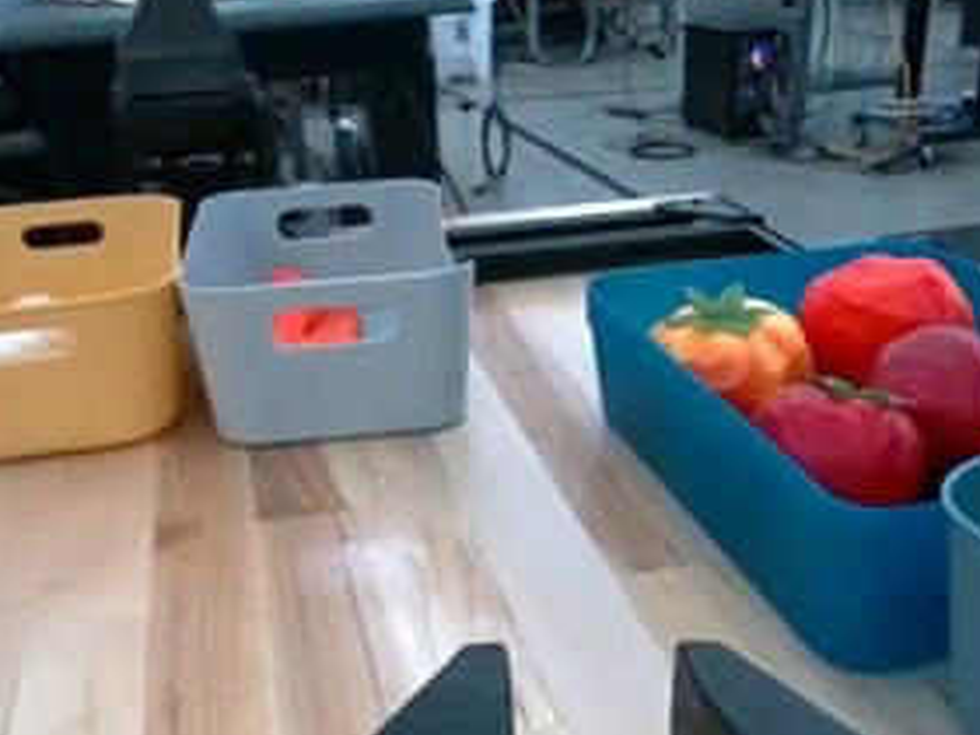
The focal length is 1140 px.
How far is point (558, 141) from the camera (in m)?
5.506
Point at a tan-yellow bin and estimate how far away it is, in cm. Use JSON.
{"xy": [29, 358], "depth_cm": 51.4}
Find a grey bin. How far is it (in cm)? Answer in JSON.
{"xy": [355, 232], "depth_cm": 68.3}
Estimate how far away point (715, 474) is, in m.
0.433
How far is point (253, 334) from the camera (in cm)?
51.7
